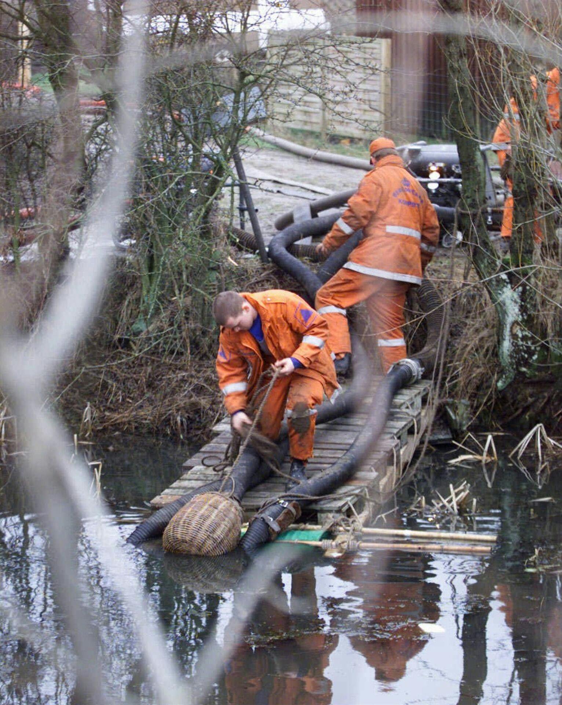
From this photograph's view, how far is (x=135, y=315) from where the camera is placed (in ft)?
58.3

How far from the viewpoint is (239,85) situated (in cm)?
1603

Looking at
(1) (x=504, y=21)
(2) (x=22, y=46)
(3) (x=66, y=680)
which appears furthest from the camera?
(2) (x=22, y=46)

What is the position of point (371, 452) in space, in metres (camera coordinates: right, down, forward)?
(0.61, 0.68, 13.28)

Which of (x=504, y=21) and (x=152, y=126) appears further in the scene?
(x=152, y=126)

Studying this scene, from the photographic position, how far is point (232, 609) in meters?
9.93

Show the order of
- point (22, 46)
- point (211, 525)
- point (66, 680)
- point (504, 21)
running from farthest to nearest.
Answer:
1. point (22, 46)
2. point (504, 21)
3. point (211, 525)
4. point (66, 680)

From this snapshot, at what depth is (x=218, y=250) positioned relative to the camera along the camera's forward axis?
57.4ft

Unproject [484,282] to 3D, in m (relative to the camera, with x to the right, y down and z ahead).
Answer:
(1.67, -0.57, 16.05)

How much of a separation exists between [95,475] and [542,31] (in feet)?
14.5

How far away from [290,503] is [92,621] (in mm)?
2296

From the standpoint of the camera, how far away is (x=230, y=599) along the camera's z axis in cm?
1021

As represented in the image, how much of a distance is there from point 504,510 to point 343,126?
70.1ft

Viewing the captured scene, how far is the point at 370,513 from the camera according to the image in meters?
12.6

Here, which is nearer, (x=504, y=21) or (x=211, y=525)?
(x=211, y=525)

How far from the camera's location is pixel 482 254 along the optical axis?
52.5 feet

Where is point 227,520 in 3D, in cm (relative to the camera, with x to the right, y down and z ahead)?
(-31, 96, 1112)

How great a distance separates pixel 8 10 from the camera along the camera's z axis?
638 inches

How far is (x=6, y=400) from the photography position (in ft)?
52.5

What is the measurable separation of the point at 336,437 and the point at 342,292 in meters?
2.03

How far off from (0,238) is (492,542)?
644cm

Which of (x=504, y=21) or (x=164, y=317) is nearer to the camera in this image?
(x=504, y=21)

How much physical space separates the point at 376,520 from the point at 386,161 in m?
4.42
